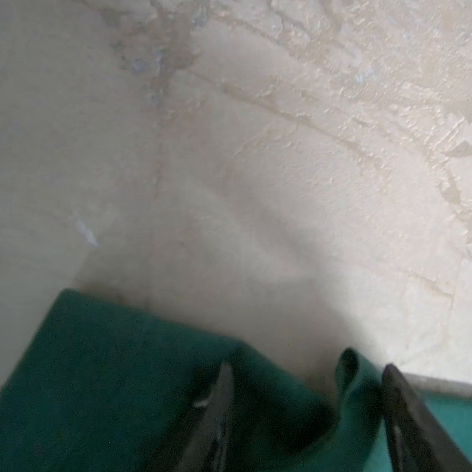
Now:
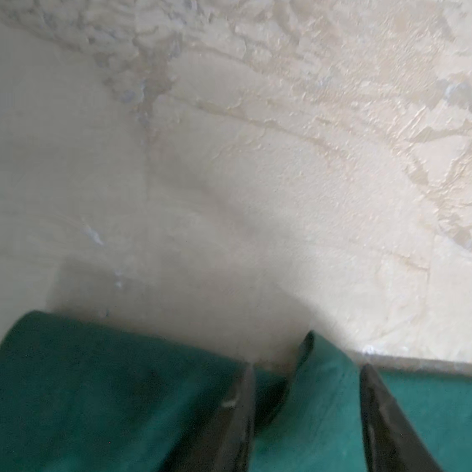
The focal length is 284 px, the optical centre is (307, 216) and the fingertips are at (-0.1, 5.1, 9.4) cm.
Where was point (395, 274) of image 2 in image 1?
[420, 299]
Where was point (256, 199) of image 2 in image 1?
[281, 204]
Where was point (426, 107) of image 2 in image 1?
[465, 119]
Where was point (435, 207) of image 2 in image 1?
[464, 228]
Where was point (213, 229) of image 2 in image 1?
[230, 236]
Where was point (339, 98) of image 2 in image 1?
[378, 99]
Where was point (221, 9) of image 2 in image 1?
out of view
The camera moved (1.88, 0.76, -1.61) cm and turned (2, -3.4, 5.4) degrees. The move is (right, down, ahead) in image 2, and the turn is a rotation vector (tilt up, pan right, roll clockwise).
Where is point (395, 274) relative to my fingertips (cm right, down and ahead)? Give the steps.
Same point in image 1: (420, 299)
Lens distortion: small
Corrected for the turn = (420, 299) rotated by (-2, 3.4, -5.4) degrees = (449, 300)
Parallax in x = 449 - 395 = 54 px
Pixels from centre = 449 - 307 = 142 px
Depth = (focal length * move right - pixels from centre * move ahead) / parallax = (284 * 1.88 - 142 * (-1.61)) / 54 = (533.92 - (-228.62)) / 54 = 762.54 / 54 = 14.1 cm
Right of the camera = (x - centre x) * depth / focal length = (395 - 307) * 14.1 / 284 = 4.4 cm
Down from the camera = (y - centre y) * depth / focal length = (274 - 216) * 14.1 / 284 = 2.9 cm
Offset = (right, down, depth) - fingertips = (4.4, 2.9, 14.1) - (-0.1, 5.1, 9.4) = (4.5, -2.2, 4.7) cm
Between the fingers? no
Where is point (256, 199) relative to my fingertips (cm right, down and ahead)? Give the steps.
Same point in image 1: (281, 204)
Lens distortion: small
Corrected for the turn = (281, 204) rotated by (-2, 3.4, -5.4) degrees = (297, 216)
Parallax in x = 297 - 256 = 41 px
Pixels from centre = 297 - 307 = -10 px
Depth = (focal length * move right - pixels from centre * move ahead) / parallax = (284 * 1.88 - (-10) * (-1.61)) / 41 = (533.92 - 16.1) / 41 = 517.82 / 41 = 12.6 cm
Right of the camera = (x - centre x) * depth / focal length = (256 - 307) * 12.6 / 284 = -2.3 cm
Down from the camera = (y - centre y) * depth / focal length = (199 - 216) * 12.6 / 284 = -0.8 cm
Offset = (right, down, depth) - fingertips = (-2.3, -0.8, 12.6) - (-0.1, 5.1, 9.4) = (-2.2, -5.9, 3.2) cm
Between the fingers? no
